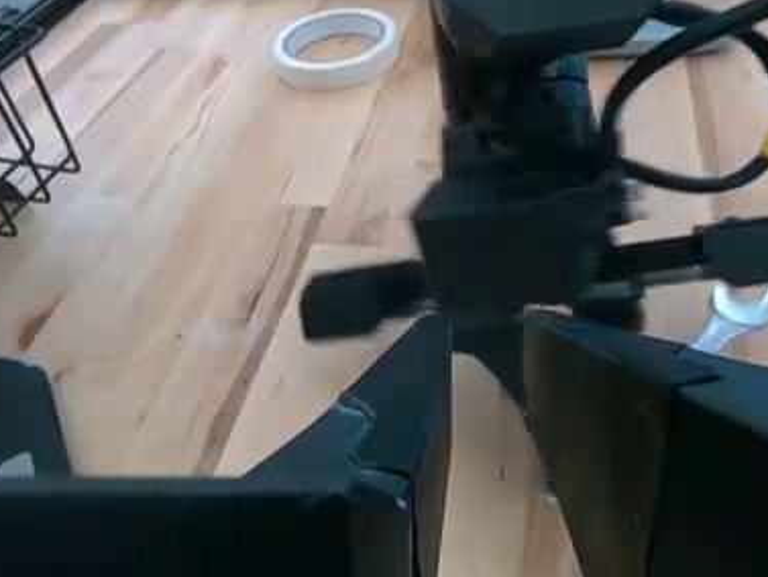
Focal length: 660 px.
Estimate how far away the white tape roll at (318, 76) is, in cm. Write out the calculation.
Actual size ≈ 10.0 cm
Edge pixels: (273, 48), (398, 48)
Size in pixels = 398 − 273 = 125 px
Depth = focal length × actual size / size in pixels = 660 × 10.0 / 125 = 52.8 cm
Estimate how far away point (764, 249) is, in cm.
23.8
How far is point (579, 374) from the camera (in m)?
0.084
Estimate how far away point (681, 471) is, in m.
0.062
